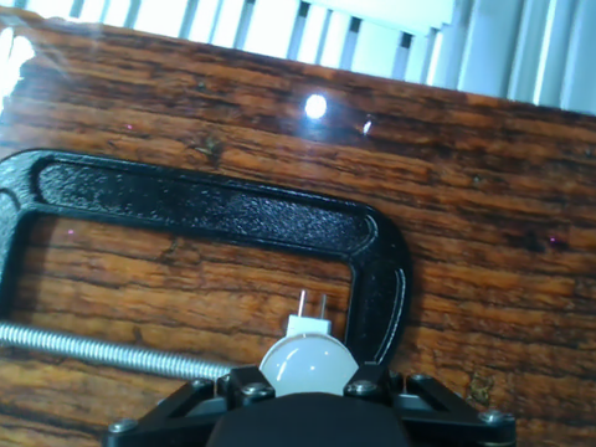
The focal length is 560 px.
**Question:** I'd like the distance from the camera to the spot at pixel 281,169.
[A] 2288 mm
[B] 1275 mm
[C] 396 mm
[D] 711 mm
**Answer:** [C] 396 mm

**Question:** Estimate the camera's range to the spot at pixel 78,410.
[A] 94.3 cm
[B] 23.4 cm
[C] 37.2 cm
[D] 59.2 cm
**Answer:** [C] 37.2 cm

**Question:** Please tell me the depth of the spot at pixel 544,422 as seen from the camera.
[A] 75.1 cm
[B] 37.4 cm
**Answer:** [B] 37.4 cm

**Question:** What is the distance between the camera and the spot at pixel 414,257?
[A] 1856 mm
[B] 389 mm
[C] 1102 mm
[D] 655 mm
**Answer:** [B] 389 mm

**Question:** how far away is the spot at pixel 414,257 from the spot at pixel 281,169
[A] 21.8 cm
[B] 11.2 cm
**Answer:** [B] 11.2 cm

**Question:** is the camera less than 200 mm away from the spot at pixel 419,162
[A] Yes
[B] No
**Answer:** [B] No

